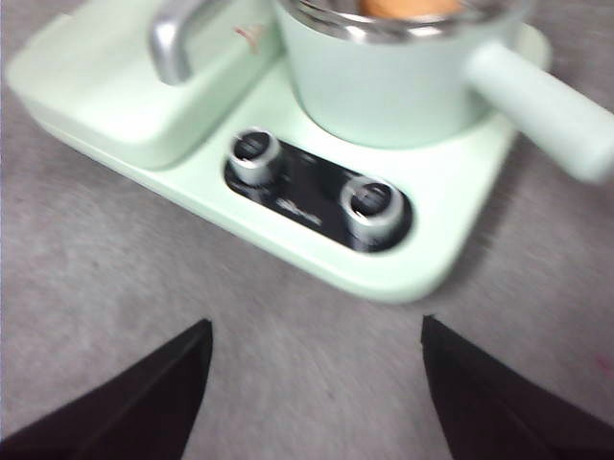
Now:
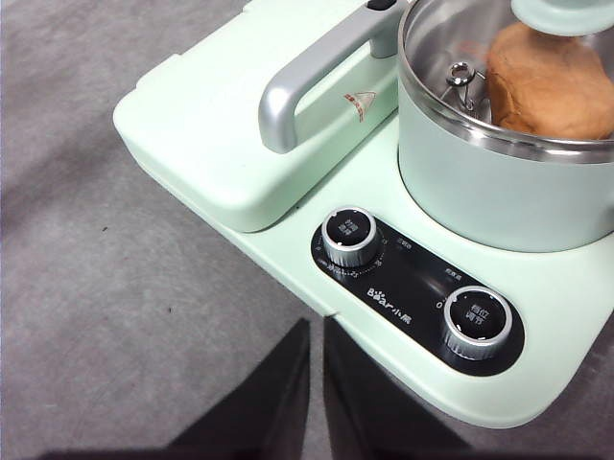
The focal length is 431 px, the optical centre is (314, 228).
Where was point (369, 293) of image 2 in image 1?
[280, 204]
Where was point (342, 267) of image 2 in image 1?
[254, 187]
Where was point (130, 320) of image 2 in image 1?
[57, 280]
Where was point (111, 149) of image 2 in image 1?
[15, 124]
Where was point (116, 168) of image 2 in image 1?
[23, 141]
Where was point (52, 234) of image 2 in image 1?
out of view
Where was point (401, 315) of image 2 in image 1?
[311, 218]
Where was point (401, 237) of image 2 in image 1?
[303, 152]
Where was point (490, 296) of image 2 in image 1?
[382, 184]
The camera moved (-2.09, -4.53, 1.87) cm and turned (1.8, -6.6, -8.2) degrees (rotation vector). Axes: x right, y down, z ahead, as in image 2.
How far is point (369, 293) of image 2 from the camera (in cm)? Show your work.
Match in image 1: (280, 204)
Lens distortion: small
Without the rotation = (280, 204) rotated by (-1.8, 6.6, 8.2) degrees = (332, 217)
Parallax in y = 217 - 293 = -76 px
Pixels from centre = 217 - 228 = -11 px
Depth = (focal length × move down - pixels from centre × move ahead) / parallax = (431 × (-4.53) - (-11) × 1.87) / (-76) = (-1952.43 - (-20.57)) / (-76) = -1931.86 / (-76) = 25.4 cm
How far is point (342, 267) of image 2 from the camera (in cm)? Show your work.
Match in image 1: (254, 187)
Lens distortion: small
Without the rotation = (254, 187) rotated by (-1.8, 6.6, 8.2) degrees = (309, 196)
Parallax in y = 196 - 267 = -71 px
Pixels from centre = 196 - 228 = -32 px
Depth = (focal length × move down - pixels from centre × move ahead) / parallax = (431 × (-4.53) - (-32) × 1.87) / (-71) = (-1952.43 - (-59.84)) / (-71) = -1892.59 / (-71) = 26.7 cm
